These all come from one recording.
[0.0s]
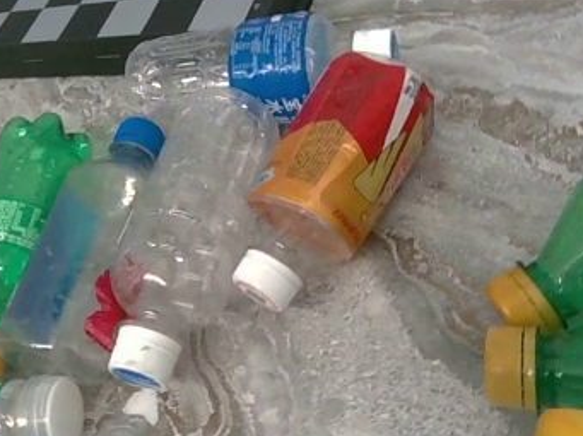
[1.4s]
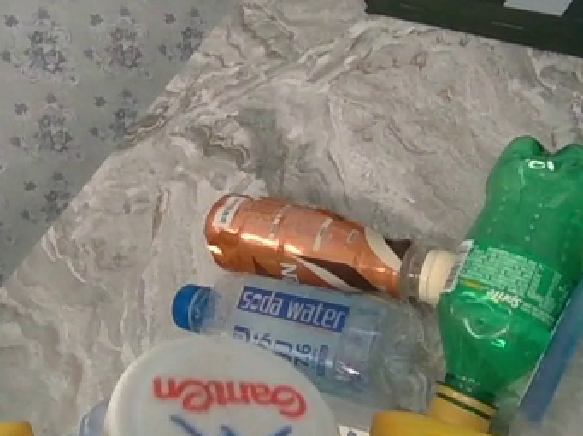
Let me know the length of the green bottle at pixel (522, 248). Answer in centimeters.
Around 14.1 centimetres.
